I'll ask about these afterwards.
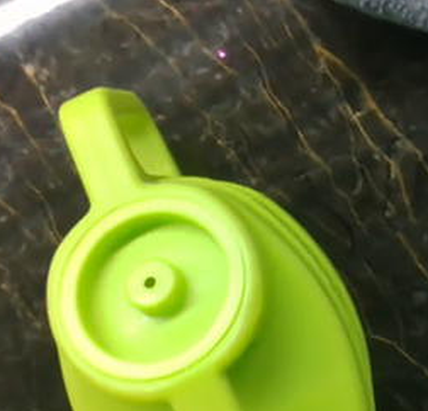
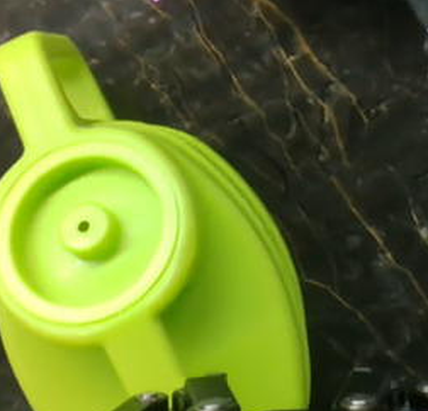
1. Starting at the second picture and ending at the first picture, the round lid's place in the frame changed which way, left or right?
right
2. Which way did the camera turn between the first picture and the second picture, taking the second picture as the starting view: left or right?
left
